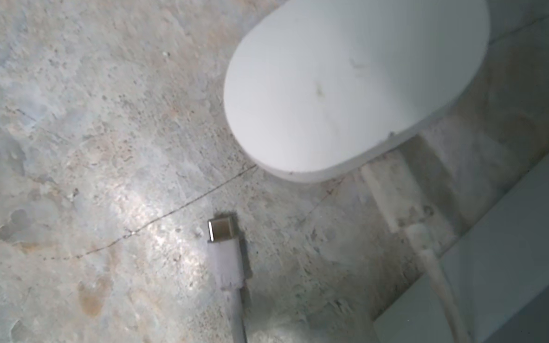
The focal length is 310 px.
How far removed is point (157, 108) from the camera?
10.2 cm

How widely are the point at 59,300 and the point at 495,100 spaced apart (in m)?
0.163

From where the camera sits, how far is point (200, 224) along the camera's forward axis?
107 mm

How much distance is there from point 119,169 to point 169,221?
0.025m

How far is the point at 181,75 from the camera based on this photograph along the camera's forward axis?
0.333 feet

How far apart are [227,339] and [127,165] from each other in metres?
0.070

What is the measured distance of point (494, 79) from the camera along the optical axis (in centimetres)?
10.4

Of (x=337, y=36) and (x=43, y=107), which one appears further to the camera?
(x=43, y=107)

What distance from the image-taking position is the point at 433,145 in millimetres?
105

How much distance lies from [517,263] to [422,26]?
59mm

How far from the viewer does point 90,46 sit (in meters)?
0.100

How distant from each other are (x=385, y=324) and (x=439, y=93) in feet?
0.226

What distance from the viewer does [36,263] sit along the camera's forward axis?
10.8 cm

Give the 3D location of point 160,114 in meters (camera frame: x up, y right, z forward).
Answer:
(0.018, -0.039, 0.103)

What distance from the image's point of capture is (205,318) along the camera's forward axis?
0.363 feet

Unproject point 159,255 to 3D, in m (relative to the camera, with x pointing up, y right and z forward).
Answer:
(-0.028, -0.042, 0.108)

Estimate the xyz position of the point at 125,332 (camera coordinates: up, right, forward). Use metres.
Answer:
(-0.058, -0.058, 0.111)

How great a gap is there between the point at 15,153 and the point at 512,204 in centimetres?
16.3

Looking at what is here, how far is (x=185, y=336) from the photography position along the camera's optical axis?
0.366 feet

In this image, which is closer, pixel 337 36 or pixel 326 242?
pixel 337 36
